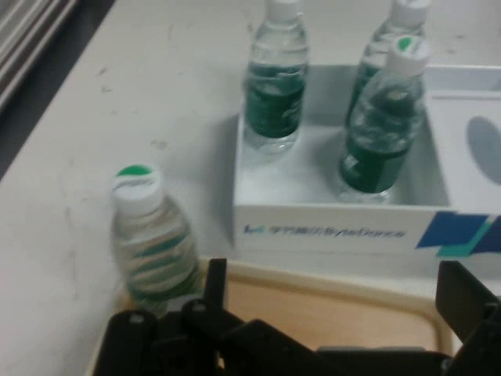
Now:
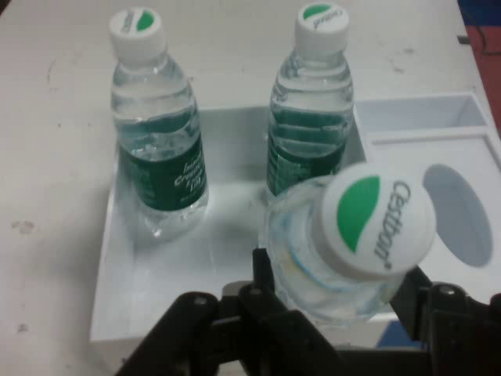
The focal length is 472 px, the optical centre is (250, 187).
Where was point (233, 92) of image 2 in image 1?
[315, 59]
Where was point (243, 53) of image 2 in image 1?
[324, 29]
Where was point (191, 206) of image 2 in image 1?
[287, 137]
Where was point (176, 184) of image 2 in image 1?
[284, 115]
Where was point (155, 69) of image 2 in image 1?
[289, 27]
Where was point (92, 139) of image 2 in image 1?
[206, 86]
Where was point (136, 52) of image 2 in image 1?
[281, 14]
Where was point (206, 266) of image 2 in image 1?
[295, 182]
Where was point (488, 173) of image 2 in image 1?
out of view
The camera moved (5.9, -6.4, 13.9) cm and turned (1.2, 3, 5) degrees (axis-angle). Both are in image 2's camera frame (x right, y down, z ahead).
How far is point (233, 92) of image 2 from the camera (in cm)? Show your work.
Same point in image 1: (315, 59)
Lens distortion: small
Without the rotation = (315, 59) rotated by (-1.2, -3, -5) degrees = (279, 66)
Parallax in x = 279 - 233 = 46 px
Pixels from centre = 279 - 250 = 29 px
Depth = (focal length * move right - pixels from centre * move ahead) / parallax = (472 * 5.9 - 29 * 13.9) / 46 = (2784.8 - 403.1) / 46 = 2381.7 / 46 = 51.8 cm
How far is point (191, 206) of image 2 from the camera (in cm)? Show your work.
Same point in image 1: (287, 137)
Lens distortion: small
Without the rotation = (287, 137) rotated by (-1.2, -3, -5) degrees = (258, 145)
Parallax in x = 258 - 191 = 67 px
Pixels from centre = 258 - 250 = 8 px
Depth = (focal length * move right - pixels from centre * move ahead) / parallax = (472 * 5.9 - 8 * 13.9) / 67 = (2784.8 - 111.2) / 67 = 2673.6 / 67 = 39.9 cm
